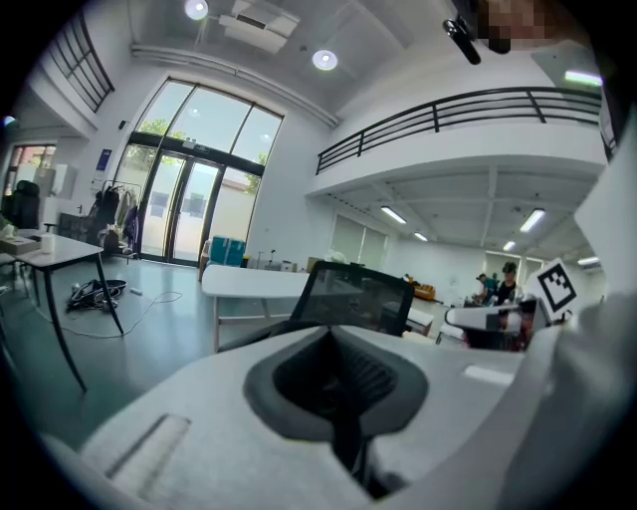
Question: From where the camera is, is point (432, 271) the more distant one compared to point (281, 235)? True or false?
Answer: true

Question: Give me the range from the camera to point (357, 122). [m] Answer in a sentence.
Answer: Its depth is about 2.89 m.

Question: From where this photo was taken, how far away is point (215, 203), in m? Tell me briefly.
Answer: 2.83 m, roughly.

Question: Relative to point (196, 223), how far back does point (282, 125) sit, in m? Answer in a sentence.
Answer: Point (282, 125) is farther by 0.44 m.

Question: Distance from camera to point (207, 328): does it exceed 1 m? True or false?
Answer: true

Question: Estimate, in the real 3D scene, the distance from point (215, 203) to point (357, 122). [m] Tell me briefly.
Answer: Somewhere around 3.82 m.

